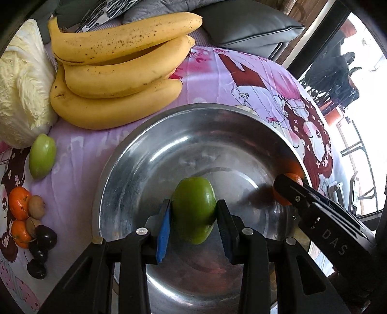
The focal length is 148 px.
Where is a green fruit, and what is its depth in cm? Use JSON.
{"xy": [195, 207], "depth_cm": 10.5}
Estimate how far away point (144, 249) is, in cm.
6.8
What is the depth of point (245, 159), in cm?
17.0
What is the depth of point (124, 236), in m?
0.11
